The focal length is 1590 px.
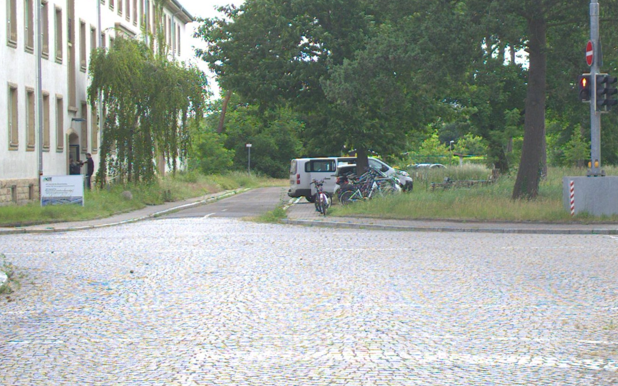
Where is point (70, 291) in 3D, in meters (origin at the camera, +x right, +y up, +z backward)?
(-2.95, -1.21, -19.85)

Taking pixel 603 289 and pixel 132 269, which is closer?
pixel 603 289

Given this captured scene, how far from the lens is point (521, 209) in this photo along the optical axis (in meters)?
39.3

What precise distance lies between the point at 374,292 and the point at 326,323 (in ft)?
11.4

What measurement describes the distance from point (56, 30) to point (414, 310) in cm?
4569

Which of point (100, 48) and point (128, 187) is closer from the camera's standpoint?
point (128, 187)

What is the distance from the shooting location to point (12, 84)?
51.8 metres

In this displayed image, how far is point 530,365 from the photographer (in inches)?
484

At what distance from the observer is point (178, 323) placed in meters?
15.2

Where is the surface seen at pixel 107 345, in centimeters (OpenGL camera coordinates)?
(-174, -130, -1374)

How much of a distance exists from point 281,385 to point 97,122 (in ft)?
190

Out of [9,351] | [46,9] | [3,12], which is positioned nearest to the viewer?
[9,351]

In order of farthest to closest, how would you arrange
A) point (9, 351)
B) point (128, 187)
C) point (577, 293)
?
point (128, 187)
point (577, 293)
point (9, 351)

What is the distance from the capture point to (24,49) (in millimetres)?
53689

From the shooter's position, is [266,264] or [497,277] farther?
[266,264]

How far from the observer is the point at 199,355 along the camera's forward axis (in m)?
12.8

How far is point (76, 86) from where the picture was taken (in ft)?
208

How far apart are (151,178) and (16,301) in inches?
1948

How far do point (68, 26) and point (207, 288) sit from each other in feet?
144

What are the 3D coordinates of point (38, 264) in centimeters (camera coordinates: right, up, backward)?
(-422, -112, -2498)

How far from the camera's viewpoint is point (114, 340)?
1404cm

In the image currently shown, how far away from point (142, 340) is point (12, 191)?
38375 millimetres

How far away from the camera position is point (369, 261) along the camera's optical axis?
24.5 metres
